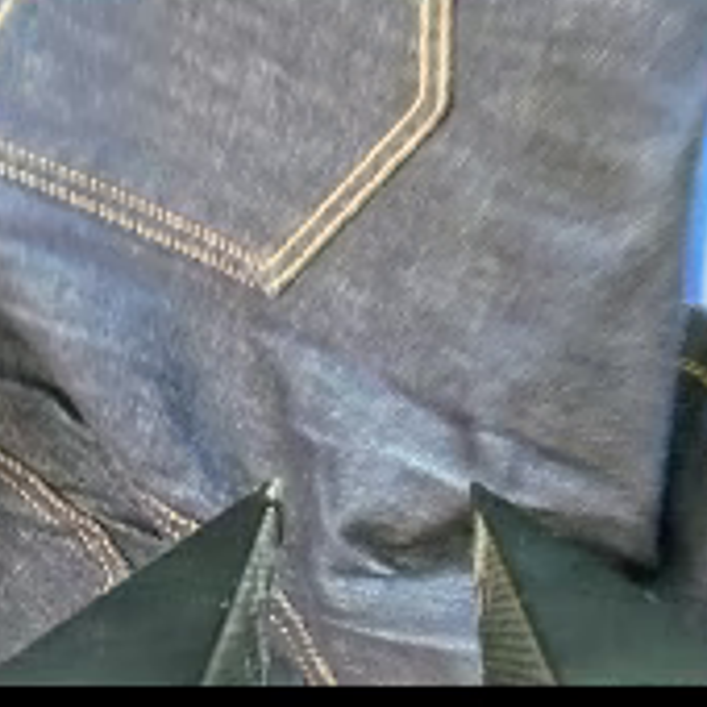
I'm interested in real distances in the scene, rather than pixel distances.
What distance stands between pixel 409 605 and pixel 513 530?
0.354ft

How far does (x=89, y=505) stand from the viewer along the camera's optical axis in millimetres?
289

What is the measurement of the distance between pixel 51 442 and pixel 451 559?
132mm

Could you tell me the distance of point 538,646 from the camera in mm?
128

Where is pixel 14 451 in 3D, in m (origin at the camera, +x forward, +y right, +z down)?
(0.297, -0.108, 0.031)

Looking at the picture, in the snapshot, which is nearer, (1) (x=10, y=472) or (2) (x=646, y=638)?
(2) (x=646, y=638)

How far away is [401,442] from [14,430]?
132 mm

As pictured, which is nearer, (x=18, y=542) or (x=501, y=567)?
(x=501, y=567)

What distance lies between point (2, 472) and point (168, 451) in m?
0.07

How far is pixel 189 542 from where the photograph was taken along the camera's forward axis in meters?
0.14

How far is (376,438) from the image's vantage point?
24.3 centimetres

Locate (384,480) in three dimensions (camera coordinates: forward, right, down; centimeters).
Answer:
(24.1, 0.8, 3.2)

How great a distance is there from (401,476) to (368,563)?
0.03 meters

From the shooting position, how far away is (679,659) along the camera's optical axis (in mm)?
108

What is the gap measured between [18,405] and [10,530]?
0.04 m

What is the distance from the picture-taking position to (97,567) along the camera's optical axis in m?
0.29

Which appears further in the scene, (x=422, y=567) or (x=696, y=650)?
(x=422, y=567)

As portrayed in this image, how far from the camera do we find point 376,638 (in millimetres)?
256

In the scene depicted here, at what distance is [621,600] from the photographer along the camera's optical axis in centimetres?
12.4

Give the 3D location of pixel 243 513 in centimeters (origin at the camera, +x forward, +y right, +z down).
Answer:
(15.4, -1.8, 2.6)

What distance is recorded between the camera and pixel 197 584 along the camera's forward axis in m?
0.13
